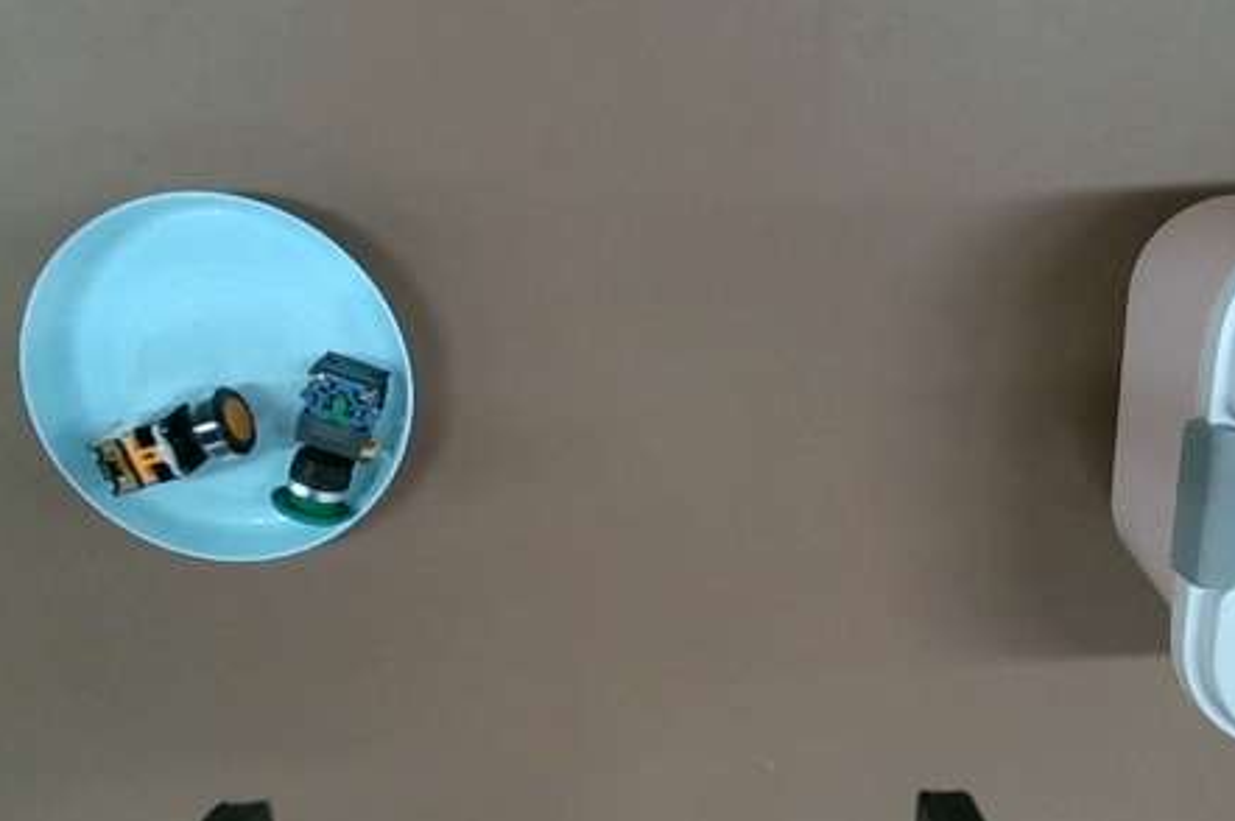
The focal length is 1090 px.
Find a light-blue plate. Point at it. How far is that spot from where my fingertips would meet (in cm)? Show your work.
Where the fingertips would meet: at (603, 814), depth ≈ 16.4 cm
Light-blue plate: at (174, 297), depth ≈ 52.0 cm
Ahead = object depth − fingertip depth = 52.0 − 16.4 = 35.6 cm
Right of the fingertips ≈ -23.0 cm
Down from the fingertips ≈ -11.5 cm
Straight-line distance = √(ahead² + right² + down²) = √(35.6² + (-23.0)² + (-11.5)²) = 43.9 cm
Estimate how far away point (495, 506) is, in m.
0.557
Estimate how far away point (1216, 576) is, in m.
0.406
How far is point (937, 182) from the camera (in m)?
0.511
